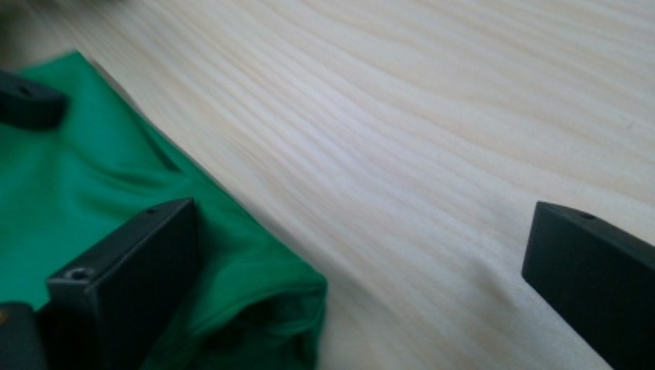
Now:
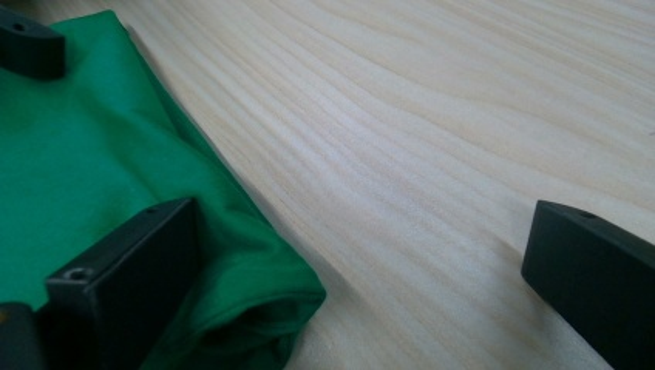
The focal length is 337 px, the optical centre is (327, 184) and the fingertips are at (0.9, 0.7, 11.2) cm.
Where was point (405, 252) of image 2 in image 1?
[417, 244]
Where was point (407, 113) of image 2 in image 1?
[409, 114]
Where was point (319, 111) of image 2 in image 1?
[326, 115]
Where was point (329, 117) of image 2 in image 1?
[337, 121]
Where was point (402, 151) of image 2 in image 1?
[407, 151]
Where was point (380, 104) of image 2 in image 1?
[384, 106]
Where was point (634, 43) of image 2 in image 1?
[611, 42]
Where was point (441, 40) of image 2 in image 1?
[436, 43]
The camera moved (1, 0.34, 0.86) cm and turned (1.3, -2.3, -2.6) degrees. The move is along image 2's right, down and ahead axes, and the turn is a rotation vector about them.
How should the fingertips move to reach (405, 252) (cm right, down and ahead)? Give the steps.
Match in image 1: (417, 244)
Lens distortion: small
Without the rotation = (417, 244) rotated by (-1.3, 2.3, 2.6) degrees = (429, 257)
Disparity in x = 429 − 405 = 24 px
Pixels from centre = 429 − 327 = 102 px
Depth = (focal length × move right − pixels from centre × move ahead) / disparity = (337 × 1 − 102 × 0.86) / 24 = (337 − 87.72) / 24 = 249.28 / 24 = 10.4 cm
Right of the camera = (x − centre x) × depth / focal length = (405 − 327) × 10.4 / 337 = 2.4 cm
Down from the camera = (y − centre y) × depth / focal length = (252 − 184) × 10.4 / 337 = 2.1 cm
From the fingertips = (right, down, depth) − fingertips = (2.4, 2.1, 10.4) − (0.9, 0.7, 11.2) = (1.5, 1.4, -0.8) cm
Would closing now pinch that exact spot? maybe
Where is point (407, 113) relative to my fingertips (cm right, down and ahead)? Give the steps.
Match in image 1: (409, 114)
Lens distortion: small
Without the rotation = (409, 114) rotated by (-1.3, 2.3, 2.6) degrees = (426, 125)
Disparity in x = 426 − 407 = 19 px
Pixels from centre = 426 − 327 = 99 px
Depth = (focal length × move right − pixels from centre × move ahead) / disparity = (337 × 1 − 99 × 0.86) / 19 = (337 − 85.14) / 19 = 251.86 / 19 = 13.3 cm
Right of the camera = (x − centre x) × depth / focal length = (407 − 327) × 13.3 / 337 = 3.2 cm
Down from the camera = (y − centre y) × depth / focal length = (113 − 184) × 13.3 / 337 = -2.8 cm
From the fingertips = (right, down, depth) − fingertips = (3.2, -2.8, 13.3) − (0.9, 0.7, 11.2) = (2.3, -3.5, 2.1) cm
Would closing now pinch that exact spot? no
